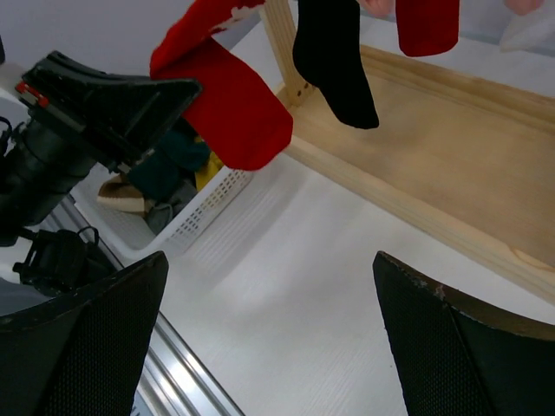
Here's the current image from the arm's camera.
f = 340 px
Point column 542, row 248 is how far from the camera? A rough figure will do. Answer: 0.41 meters
Point column 261, row 94 to point column 304, row 354, how far? A rough figure will do. Answer: 0.32 meters
Compare point column 304, row 354 with point column 342, row 183: which one is closer to the camera? Answer: point column 304, row 354
Could you work out the distance between point column 264, row 181 and point column 330, row 363? A rough figure will do. Answer: 0.31 meters
Estimate the distance between the camera and point column 264, row 181. A rough figure will do. Answer: 0.59 meters
How far is point column 261, row 94 from where the picture was taken? A rough figure will do. Answer: 0.32 meters
What distance is point column 330, row 363 from the camera at? A rough figure will do. Answer: 0.42 meters
Tell me the distance from the camera to point column 241, row 191. A rough figure will do. Answer: 0.60 meters
